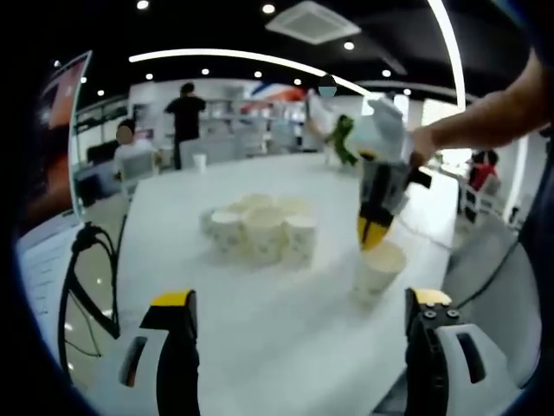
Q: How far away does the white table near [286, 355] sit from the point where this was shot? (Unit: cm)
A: 17.3
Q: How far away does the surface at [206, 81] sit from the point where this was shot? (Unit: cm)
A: 350.8
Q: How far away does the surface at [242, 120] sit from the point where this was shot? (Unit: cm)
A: 460.5
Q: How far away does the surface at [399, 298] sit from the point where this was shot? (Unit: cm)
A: 24.9
